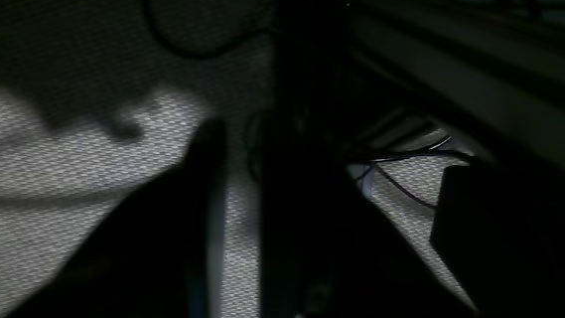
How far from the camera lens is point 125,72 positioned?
0.551m

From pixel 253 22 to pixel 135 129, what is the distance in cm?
16.7

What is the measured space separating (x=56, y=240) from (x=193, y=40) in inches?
10.98

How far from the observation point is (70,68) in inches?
21.38

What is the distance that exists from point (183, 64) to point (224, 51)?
0.044 metres

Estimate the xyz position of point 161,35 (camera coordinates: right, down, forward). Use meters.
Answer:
(-0.122, -0.122, 0.543)

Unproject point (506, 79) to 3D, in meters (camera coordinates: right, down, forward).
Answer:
(0.086, -0.030, 0.216)

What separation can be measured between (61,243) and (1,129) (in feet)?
0.474

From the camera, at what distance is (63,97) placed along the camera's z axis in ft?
1.811

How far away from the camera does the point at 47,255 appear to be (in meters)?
0.611

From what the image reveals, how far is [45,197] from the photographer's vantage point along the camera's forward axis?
586 millimetres

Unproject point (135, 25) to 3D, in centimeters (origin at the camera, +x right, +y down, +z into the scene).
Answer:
(-14.6, -13.1, 53.7)

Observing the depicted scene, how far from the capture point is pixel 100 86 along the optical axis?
55.2 centimetres

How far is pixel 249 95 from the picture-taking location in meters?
0.573

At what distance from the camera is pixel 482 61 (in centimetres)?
23.7

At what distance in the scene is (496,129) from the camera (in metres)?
0.220
